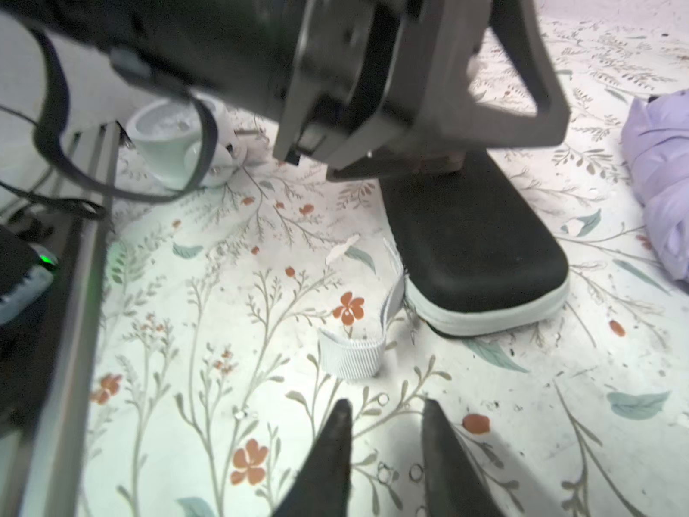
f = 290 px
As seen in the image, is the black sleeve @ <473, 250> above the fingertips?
yes
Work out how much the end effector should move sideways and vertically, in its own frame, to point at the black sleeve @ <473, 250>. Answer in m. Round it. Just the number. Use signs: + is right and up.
[0.04, 0.03]
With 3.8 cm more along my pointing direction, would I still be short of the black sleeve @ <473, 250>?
yes
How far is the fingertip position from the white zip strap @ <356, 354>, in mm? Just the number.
39
